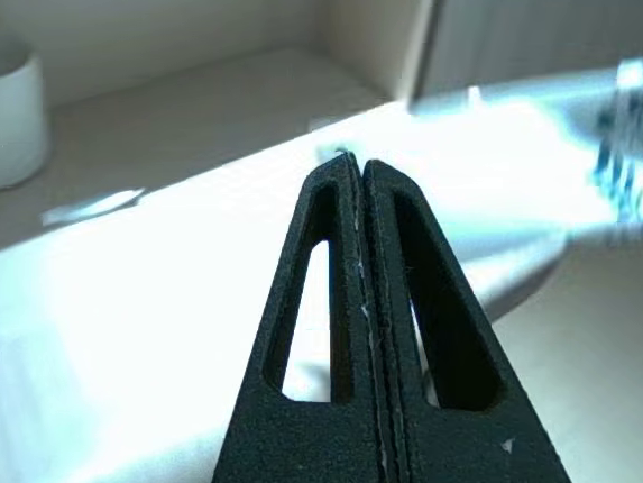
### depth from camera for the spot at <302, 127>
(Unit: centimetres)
64.3 centimetres

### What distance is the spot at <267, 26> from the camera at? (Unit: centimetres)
75.3 centimetres

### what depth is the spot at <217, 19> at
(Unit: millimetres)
700 millimetres

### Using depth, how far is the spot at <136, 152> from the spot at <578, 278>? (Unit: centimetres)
121.2 centimetres

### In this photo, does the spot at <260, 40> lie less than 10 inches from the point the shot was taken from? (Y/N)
N

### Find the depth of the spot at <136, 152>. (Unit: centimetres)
60.0 centimetres

